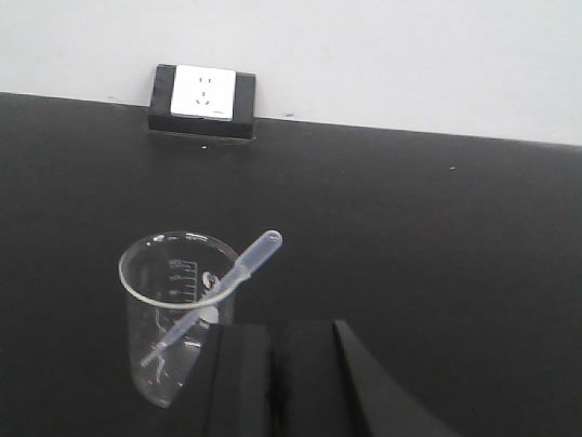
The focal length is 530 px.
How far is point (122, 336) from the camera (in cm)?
41.8
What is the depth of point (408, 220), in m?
0.61
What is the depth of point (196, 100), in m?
0.76
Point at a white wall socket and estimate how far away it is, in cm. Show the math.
Location: (203, 90)
Edge pixels: (173, 89), (234, 96)
Span in pixels = √((234 - 173)² + (96 - 89)²) = 61 px
True span ≈ 8.8 cm
Depth = focal length · true span / span in pixels = 530 · 8.8 / 61 = 76.5 cm
